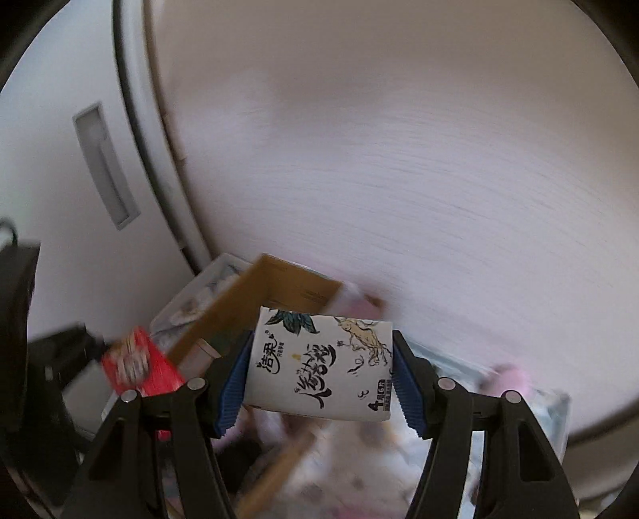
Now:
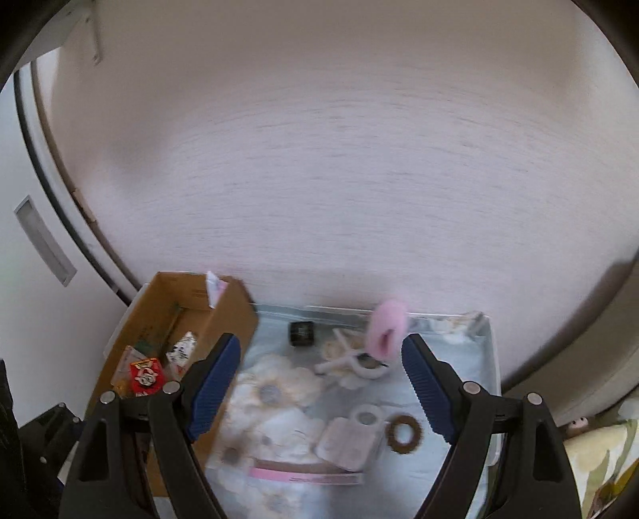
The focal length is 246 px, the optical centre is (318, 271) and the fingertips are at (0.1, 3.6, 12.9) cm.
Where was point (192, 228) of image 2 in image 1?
[343, 222]
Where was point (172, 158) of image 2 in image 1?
[379, 129]
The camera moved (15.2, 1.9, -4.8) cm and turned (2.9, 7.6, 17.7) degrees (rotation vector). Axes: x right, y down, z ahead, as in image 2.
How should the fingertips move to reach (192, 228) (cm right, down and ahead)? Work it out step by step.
In image 1: (343, 222)
Lens distortion: too large to triangulate
Depth ~ 28.1 cm
Right of the camera ~ -16.0 cm
Down from the camera ~ -5.6 cm
From the fingertips = (right, down, depth) - fingertips = (-16.0, -5.6, 28.1) - (0.1, 3.6, 12.9) = (-16.1, -9.2, 15.2) cm
Between the fingers? no
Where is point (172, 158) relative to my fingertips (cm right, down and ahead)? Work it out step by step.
In image 1: (379, 129)
Lens distortion: too large to triangulate
Depth ~ 21.0 cm
Right of the camera ~ -15.8 cm
Down from the camera ~ -12.2 cm
From the fingertips = (right, down, depth) - fingertips = (-15.8, -12.2, 21.0) - (0.1, 3.6, 12.9) = (-15.9, -15.8, 8.1) cm
Between the fingers? no
